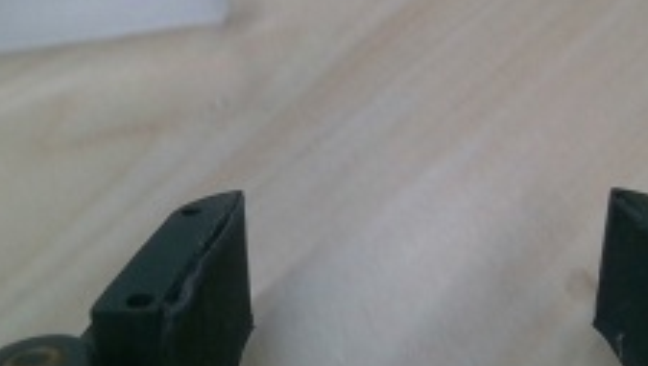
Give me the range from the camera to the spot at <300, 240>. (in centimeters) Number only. 12.3
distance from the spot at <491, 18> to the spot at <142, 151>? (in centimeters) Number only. 8.8
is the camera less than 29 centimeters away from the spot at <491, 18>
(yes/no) Yes.
